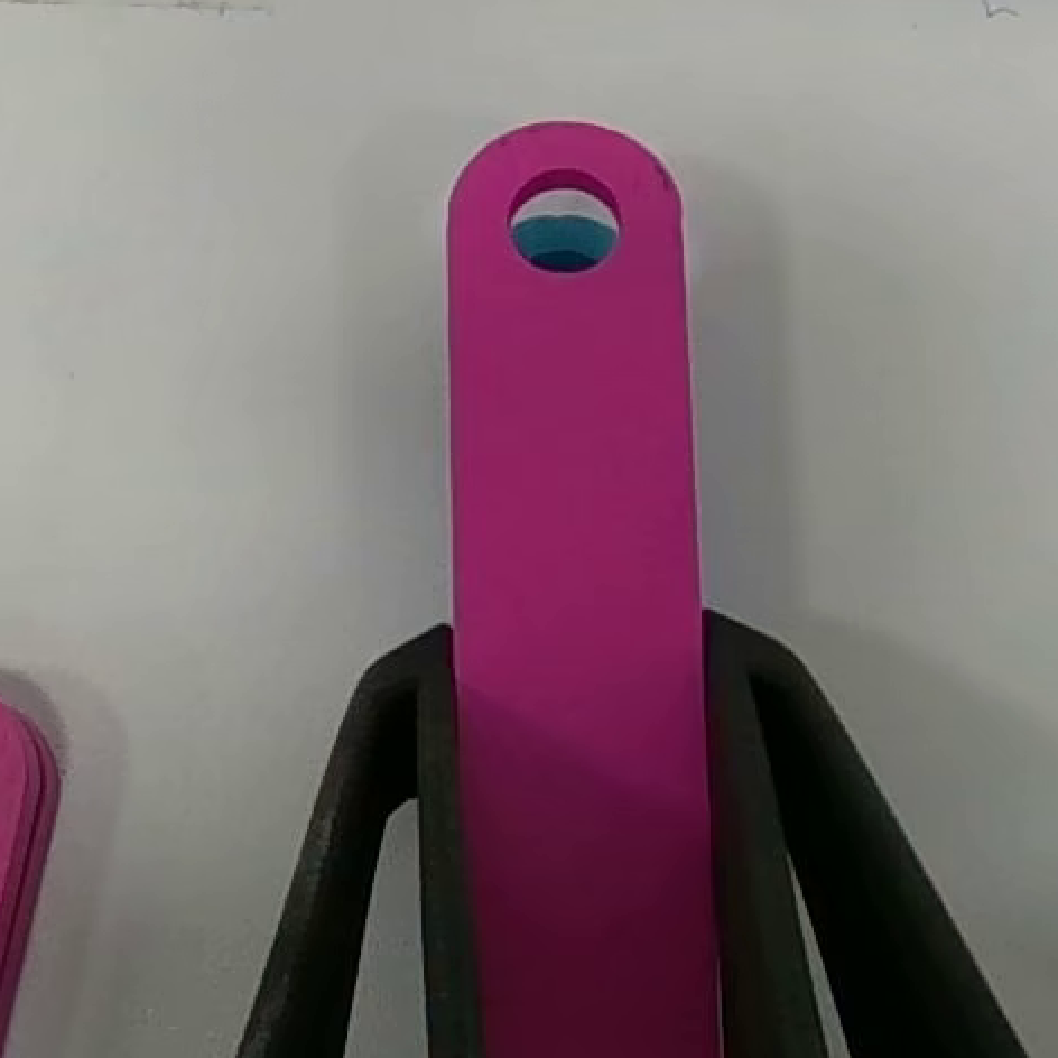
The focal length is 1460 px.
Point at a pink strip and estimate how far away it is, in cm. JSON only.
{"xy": [574, 494], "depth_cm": 11.4}
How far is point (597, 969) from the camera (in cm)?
11.0
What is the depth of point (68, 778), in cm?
12.6
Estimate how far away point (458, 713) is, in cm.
11.3
